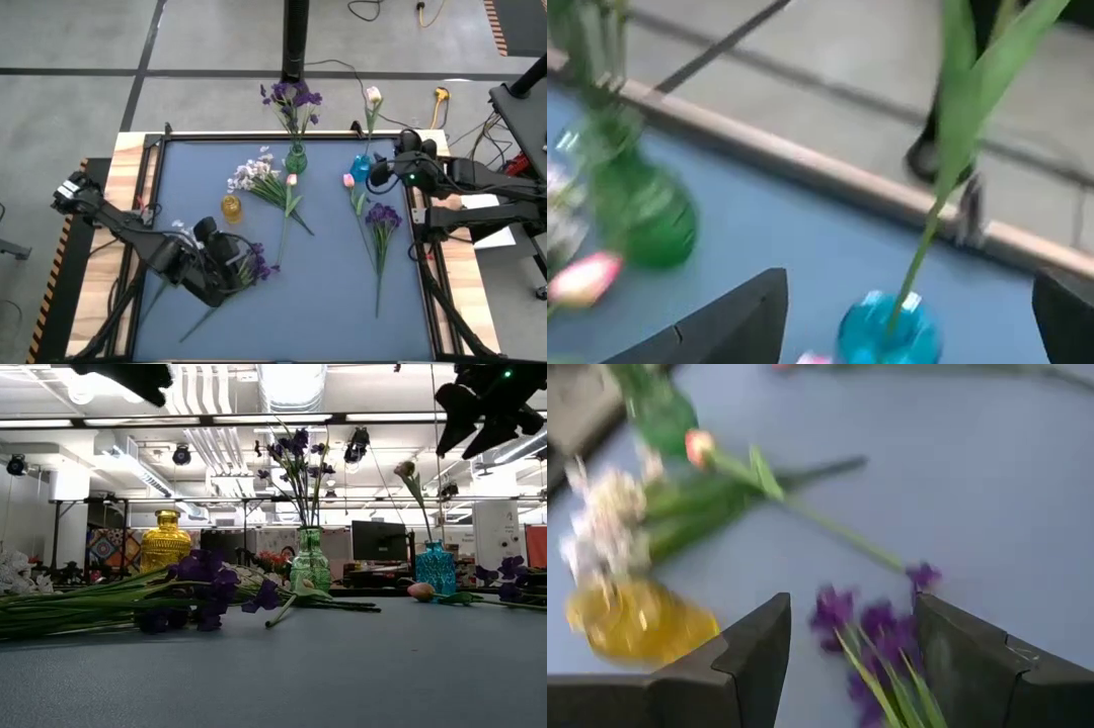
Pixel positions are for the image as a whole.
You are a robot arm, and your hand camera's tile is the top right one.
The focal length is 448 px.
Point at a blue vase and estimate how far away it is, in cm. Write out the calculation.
Location: (885, 360)
Endpoints: (836, 358), (938, 362)
Size in pixels = √((938 − 836)² + (362 − 358)²) = 102 px
Physical size ≈ 6.0 cm
Distance = focal length × physical size ÷ size in pixels = 448 × 6.0 ÷ 102 = 26.4 cm
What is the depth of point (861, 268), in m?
0.387
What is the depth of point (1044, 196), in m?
1.604
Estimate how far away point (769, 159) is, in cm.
44.1
